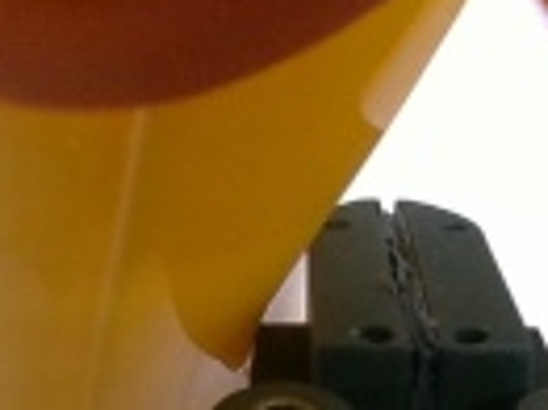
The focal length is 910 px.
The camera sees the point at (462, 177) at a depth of 9.1in.
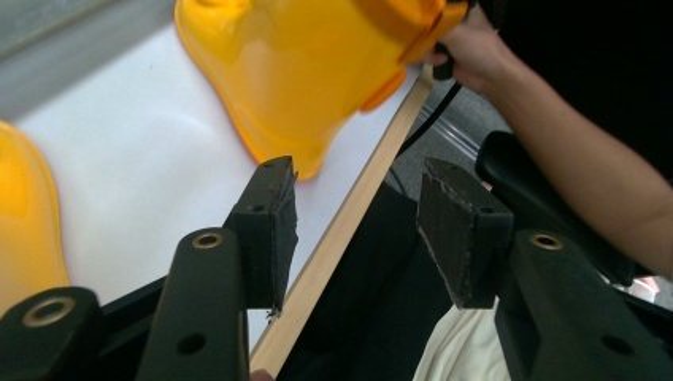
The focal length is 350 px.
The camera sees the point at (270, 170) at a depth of 4.0in.
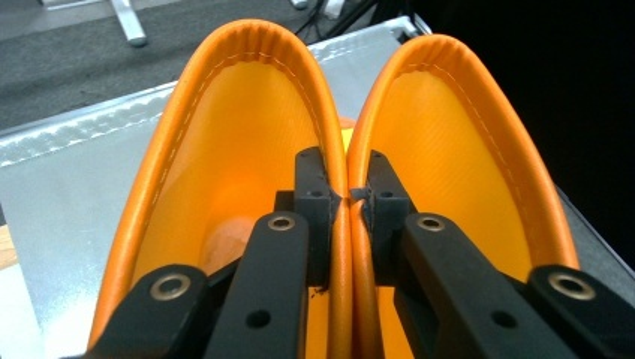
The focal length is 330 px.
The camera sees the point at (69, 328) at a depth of 8.7in.
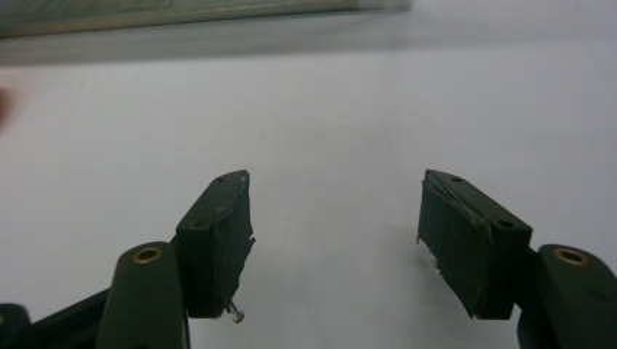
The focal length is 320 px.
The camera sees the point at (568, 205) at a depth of 4.6in.
